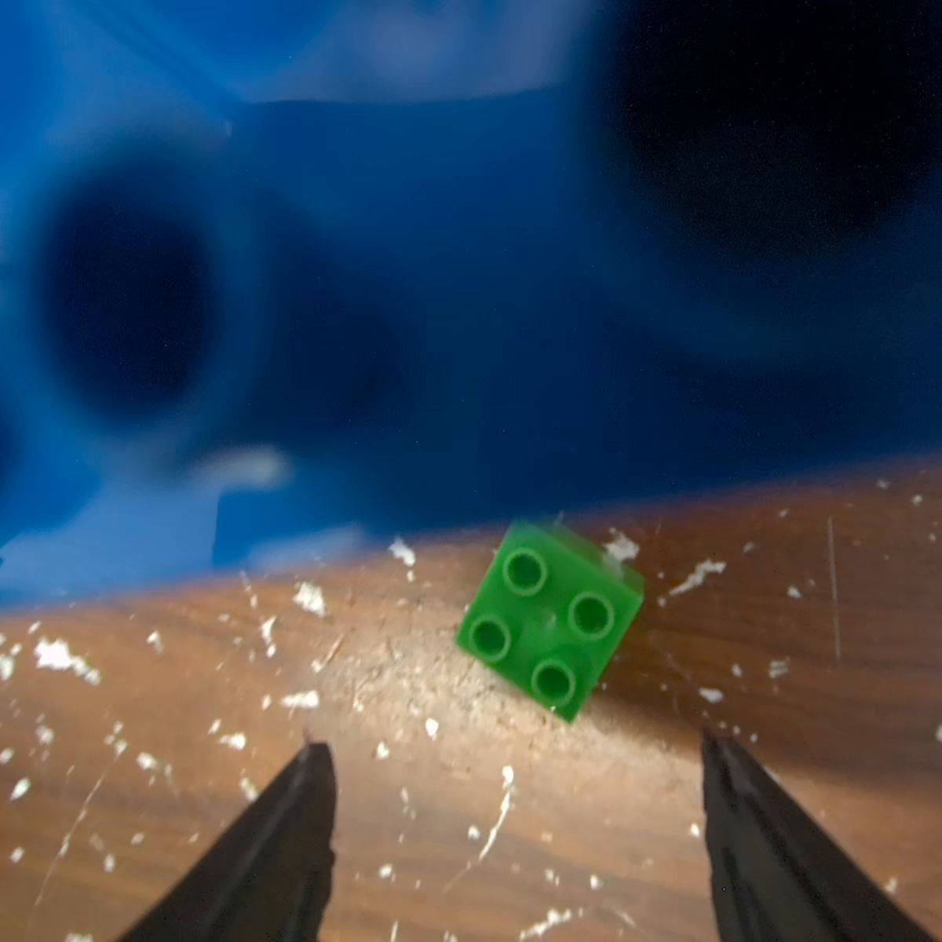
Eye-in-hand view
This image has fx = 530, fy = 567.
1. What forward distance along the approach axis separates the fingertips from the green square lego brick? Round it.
About 3 cm
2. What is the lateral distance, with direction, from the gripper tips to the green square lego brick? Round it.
Right: 1 cm
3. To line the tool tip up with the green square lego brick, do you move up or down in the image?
Up
